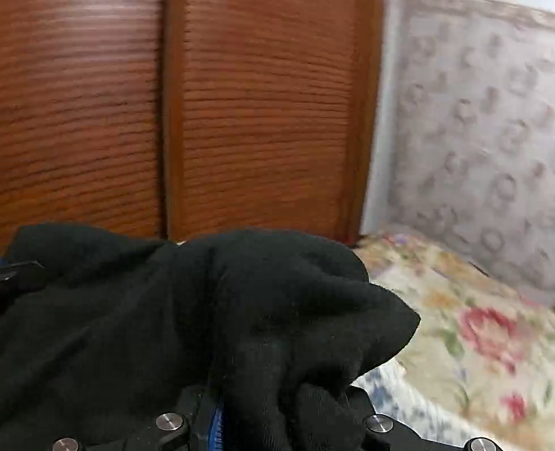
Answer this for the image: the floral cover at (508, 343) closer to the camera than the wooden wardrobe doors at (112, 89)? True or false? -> False.
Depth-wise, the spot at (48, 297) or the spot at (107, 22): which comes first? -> Of the spot at (48, 297) and the spot at (107, 22), the camera is closer to the spot at (48, 297).
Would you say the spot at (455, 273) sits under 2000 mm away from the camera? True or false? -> True.
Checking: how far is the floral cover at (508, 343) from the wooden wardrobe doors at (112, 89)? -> As the crow flies, the floral cover at (508, 343) to the wooden wardrobe doors at (112, 89) is 1260 mm.
